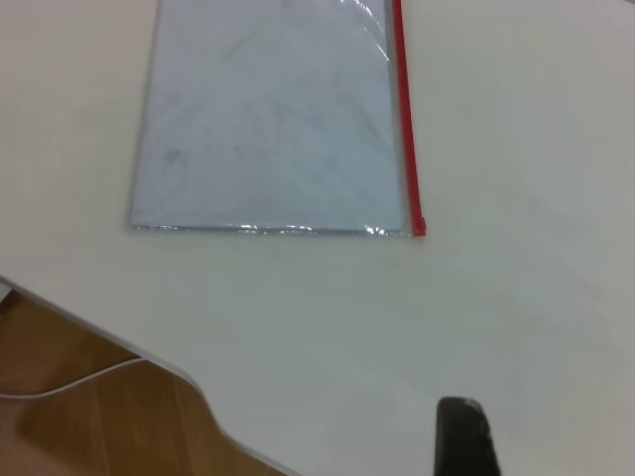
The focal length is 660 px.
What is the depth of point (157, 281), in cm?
49.7
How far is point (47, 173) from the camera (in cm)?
53.2
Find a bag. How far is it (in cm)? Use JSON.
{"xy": [273, 116], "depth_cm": 57.9}
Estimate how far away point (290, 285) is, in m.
0.505
